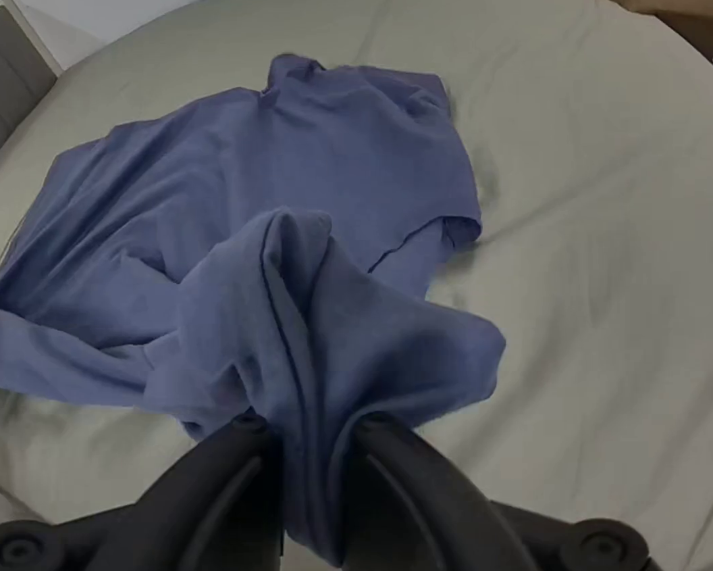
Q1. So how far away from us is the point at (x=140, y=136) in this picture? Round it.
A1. approximately 40 centimeters

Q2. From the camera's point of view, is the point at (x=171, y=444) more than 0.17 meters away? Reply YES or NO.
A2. YES

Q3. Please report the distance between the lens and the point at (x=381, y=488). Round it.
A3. approximately 8 centimeters

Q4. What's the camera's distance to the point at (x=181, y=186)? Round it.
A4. approximately 33 centimeters

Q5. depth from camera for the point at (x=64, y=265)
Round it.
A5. approximately 31 centimeters

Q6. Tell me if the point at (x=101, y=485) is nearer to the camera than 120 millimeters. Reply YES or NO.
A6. NO

